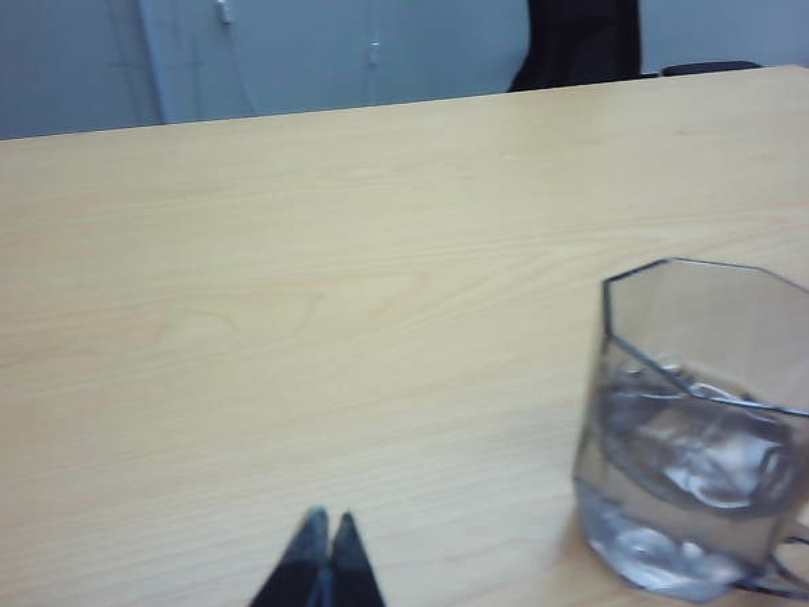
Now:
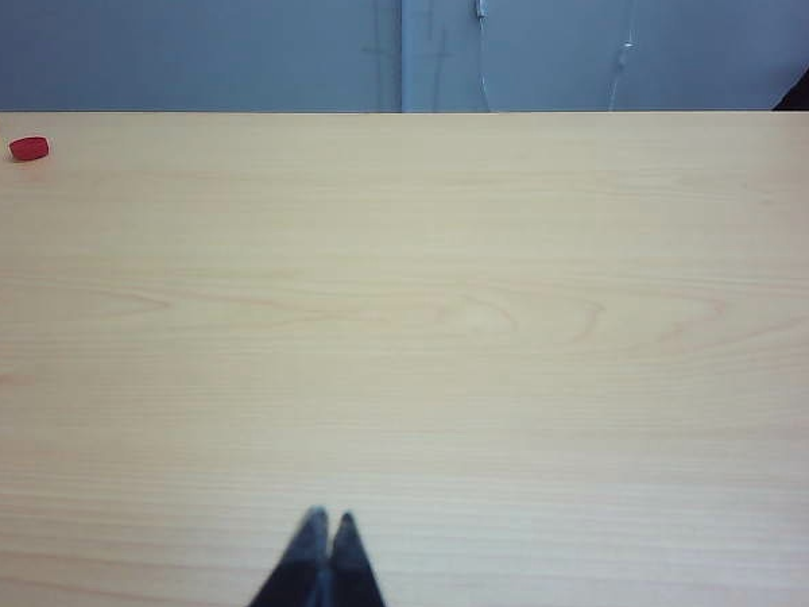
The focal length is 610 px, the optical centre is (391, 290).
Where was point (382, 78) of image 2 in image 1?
[135, 92]
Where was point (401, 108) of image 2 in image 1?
[162, 121]
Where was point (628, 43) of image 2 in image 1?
[375, 43]
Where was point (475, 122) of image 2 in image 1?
[206, 130]
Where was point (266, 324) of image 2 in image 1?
out of view
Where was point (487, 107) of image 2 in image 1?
[253, 112]
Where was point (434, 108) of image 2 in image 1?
[199, 118]
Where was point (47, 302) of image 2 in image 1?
out of view
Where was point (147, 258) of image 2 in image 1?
out of view
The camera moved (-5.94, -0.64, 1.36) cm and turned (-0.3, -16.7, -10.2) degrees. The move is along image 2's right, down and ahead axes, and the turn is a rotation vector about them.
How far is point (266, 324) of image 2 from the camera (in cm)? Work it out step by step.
In image 1: out of view, so can't triangulate
Depth by eye ≈ 36.5 cm
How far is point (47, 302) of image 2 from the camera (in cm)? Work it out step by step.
In image 1: out of view, so can't triangulate
Depth by eye ≈ 38.9 cm
